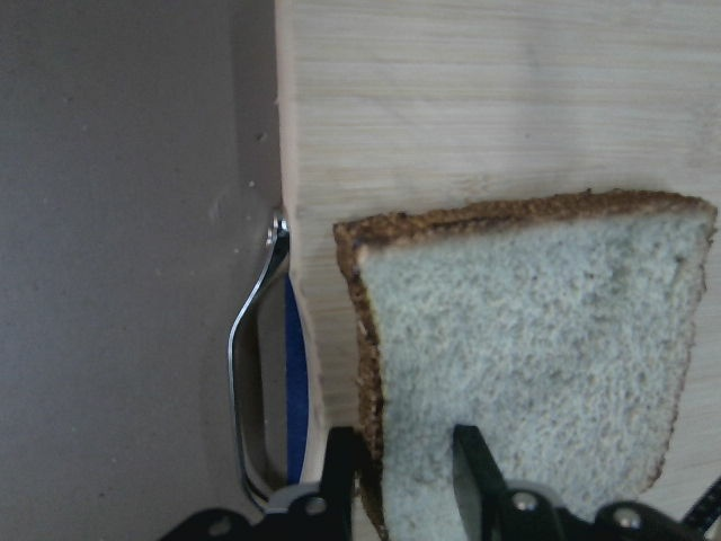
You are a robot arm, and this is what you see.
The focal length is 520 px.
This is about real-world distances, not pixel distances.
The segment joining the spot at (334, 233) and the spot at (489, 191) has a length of 4.4 cm.
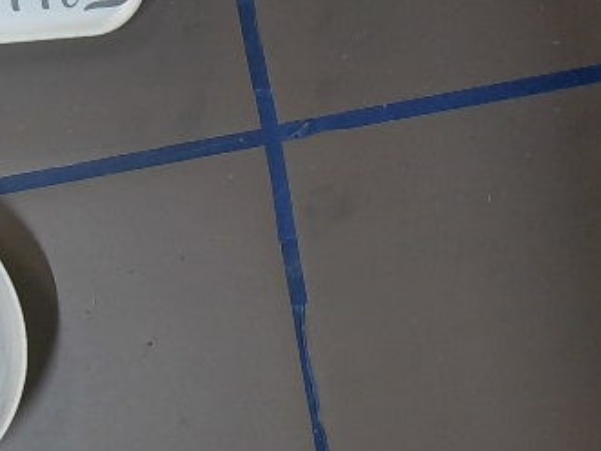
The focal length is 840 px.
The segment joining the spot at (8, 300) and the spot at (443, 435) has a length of 26.9 cm.
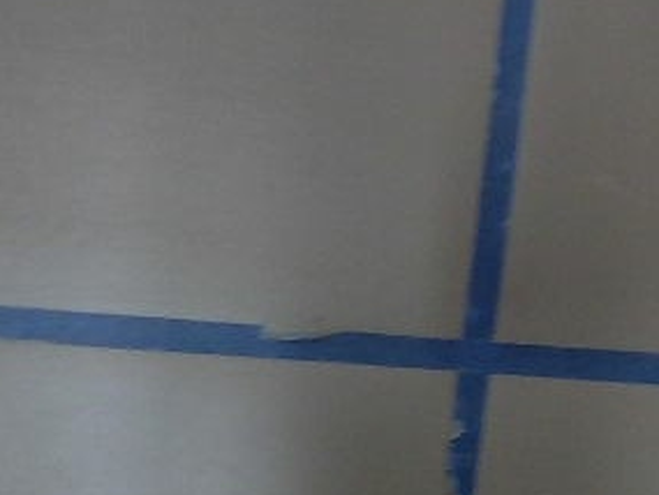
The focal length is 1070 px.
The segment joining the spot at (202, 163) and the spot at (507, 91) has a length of 9.6 cm.
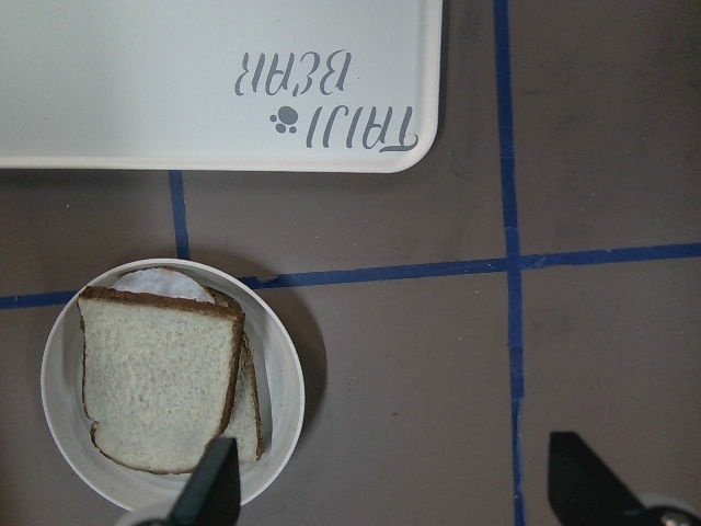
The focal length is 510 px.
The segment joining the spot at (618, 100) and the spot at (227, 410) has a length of 34.9 cm.
